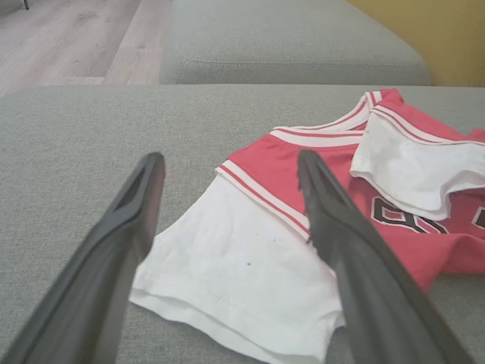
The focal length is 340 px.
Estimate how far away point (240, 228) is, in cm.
24.9
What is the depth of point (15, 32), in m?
1.67
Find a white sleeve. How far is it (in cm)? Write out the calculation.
Location: (233, 278)
Edges: (217, 341), (278, 219)
Apparent size = sqrt((278 - 217)**2 + (341 - 219)**2) = 136 px
True size ~ 9.1 cm
Distance = focal length * true size / apparent size = 340 * 9.1 / 136 = 22.8 cm
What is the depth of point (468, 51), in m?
0.67
